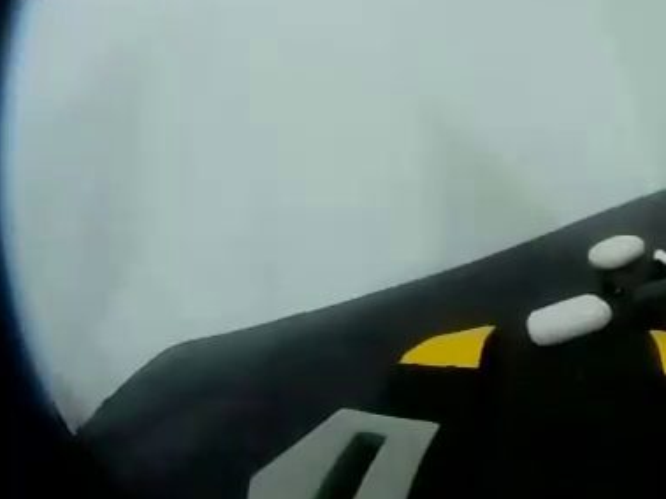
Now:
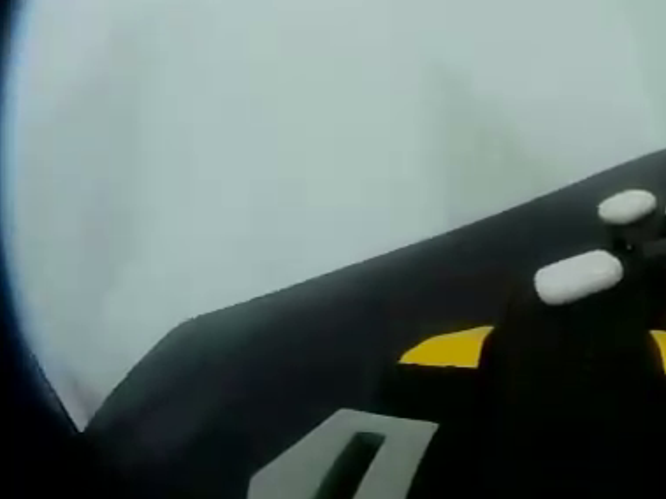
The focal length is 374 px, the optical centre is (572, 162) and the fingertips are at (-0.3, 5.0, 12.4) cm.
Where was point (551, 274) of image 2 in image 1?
[543, 317]
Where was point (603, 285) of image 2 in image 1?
[592, 327]
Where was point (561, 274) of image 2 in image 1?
[552, 317]
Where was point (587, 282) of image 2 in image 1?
[577, 323]
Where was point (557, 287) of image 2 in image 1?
[548, 329]
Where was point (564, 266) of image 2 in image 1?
[555, 309]
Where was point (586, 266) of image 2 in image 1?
[575, 308]
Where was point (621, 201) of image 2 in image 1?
[610, 246]
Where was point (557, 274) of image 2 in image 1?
[548, 317]
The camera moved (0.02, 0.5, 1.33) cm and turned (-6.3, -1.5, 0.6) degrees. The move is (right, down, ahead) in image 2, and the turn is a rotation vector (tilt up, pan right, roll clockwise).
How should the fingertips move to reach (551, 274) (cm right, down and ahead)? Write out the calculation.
In image 1: (543, 317)
Lens distortion: small
Without the rotation = (543, 317) rotated by (6.3, 1.5, -0.6) degrees = (555, 271)
Disparity in x = 555 − 551 = 4 px, too small to triangulate
Depth by eye ≈ 23.8 cm
Right of the camera ≈ -1.3 cm
Down from the camera ≈ 7.4 cm
From the fingertips = (right, down, depth) − fingertips = (-1.3, 7.4, 23.8) − (-0.3, 5.0, 12.4) = (-1.0, 2.4, 11.4) cm
Between the fingers? no
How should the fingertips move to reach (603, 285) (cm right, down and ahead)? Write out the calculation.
In image 1: (592, 327)
Lens distortion: small
Without the rotation = (592, 327) rotated by (6.3, 1.5, -0.6) degrees = (602, 280)
Disparity in y = 280 − 285 = -5 px, too small to triangulate
Depth by eye ≈ 23.0 cm
Right of the camera ≈ 2.0 cm
Down from the camera ≈ 7.9 cm
From the fingertips = (right, down, depth) − fingertips = (2.0, 7.9, 23.0) − (-0.3, 5.0, 12.4) = (2.3, 2.9, 10.6) cm
Between the fingers? no
